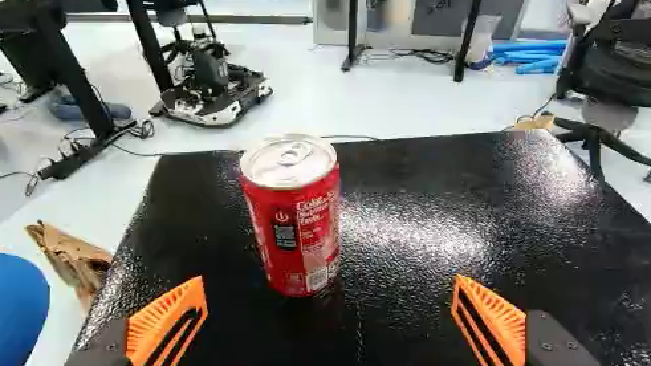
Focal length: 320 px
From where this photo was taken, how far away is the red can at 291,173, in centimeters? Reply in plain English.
In camera coordinates, the red can at 291,173 has a depth of 17.3 centimeters.
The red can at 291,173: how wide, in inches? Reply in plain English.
The red can at 291,173 has a width of 2.0 inches.
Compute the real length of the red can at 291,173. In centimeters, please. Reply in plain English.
The physical length of the red can at 291,173 comes to roughly 11.2 centimeters.
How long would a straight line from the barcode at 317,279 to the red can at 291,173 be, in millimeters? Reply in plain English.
The actual distance between the barcode at 317,279 and the red can at 291,173 is close to 86 millimeters.
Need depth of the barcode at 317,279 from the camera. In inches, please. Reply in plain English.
The z-distance from the camera to the barcode at 317,279 is 8.8 inches.
